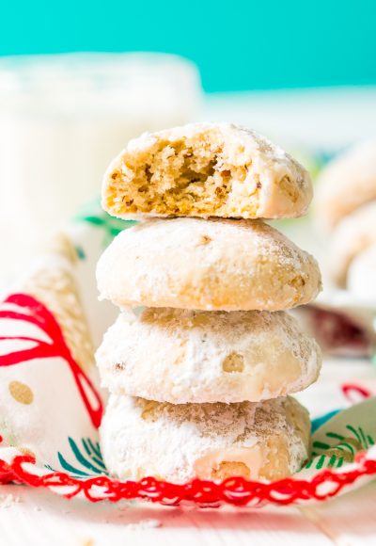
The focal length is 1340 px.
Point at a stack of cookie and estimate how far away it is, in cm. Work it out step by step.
Pixel: (207, 308)
Opposite edges: (204, 124), (207, 477)
Span in the image = sqrt((207 - 204)^2 + (477 - 124)^2) = 353 px
Physical span ≈ 7.1 cm
Distance from the camera = focal length * physical span / span in the image = 1340 * 7.1 / 353 = 27.0 cm
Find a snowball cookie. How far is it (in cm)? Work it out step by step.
Pixel: (207, 355)
Opposite edges: (96, 355), (320, 357)
Span in the image = sqrt((320 - 96)^2 + (357 - 355)^2) = 224 px
Physical span ≈ 4.5 cm
Distance from the camera = focal length * physical span / span in the image = 1340 * 4.5 / 224 = 26.9 cm
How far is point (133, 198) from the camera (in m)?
0.273
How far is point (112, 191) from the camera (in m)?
0.272
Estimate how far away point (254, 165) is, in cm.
26.2
